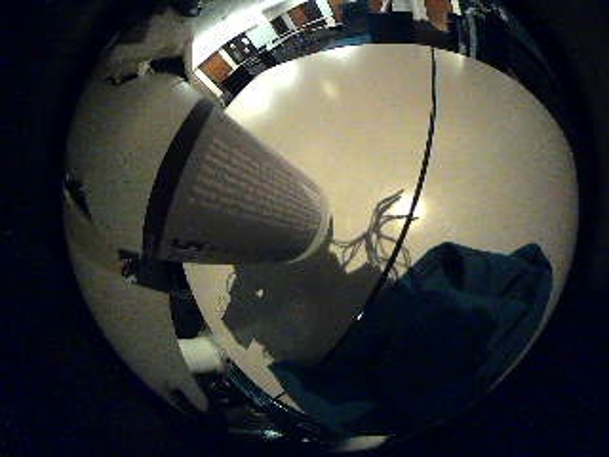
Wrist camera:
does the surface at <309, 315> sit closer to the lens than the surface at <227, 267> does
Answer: yes
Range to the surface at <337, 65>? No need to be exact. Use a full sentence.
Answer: The estimated depth of the surface at <337, 65> from the camera is 307 mm.
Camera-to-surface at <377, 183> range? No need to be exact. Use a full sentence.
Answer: In camera coordinates, the surface at <377, 183> has a depth of 142 mm.
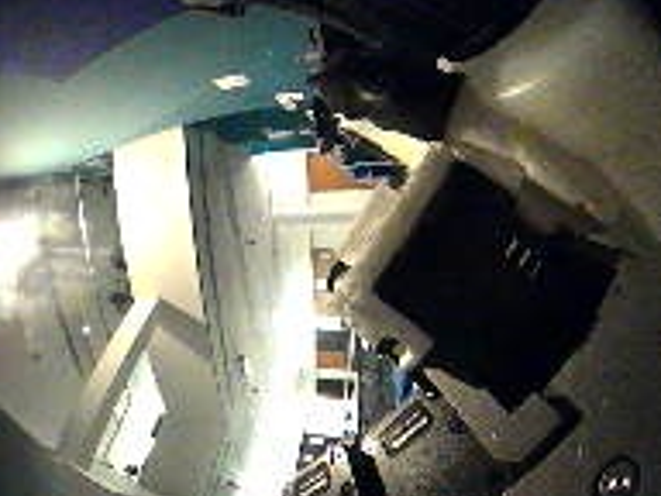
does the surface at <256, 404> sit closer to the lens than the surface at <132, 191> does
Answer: no
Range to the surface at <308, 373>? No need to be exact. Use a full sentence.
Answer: The estimated depth of the surface at <308, 373> from the camera is 6082 mm.
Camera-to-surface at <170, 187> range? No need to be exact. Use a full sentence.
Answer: In camera coordinates, the surface at <170, 187> has a depth of 3185 mm.
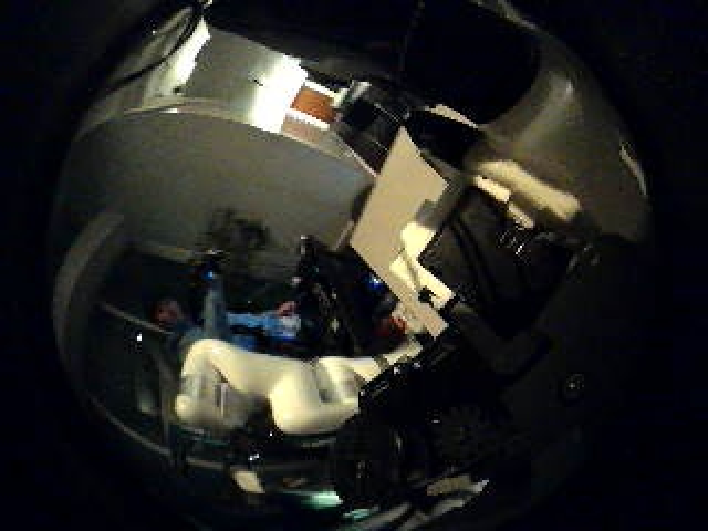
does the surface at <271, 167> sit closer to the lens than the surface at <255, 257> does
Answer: yes
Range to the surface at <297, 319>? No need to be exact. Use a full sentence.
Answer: The estimated depth of the surface at <297, 319> from the camera is 1046 mm.
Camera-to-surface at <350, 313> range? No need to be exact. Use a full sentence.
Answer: In camera coordinates, the surface at <350, 313> has a depth of 657 mm.
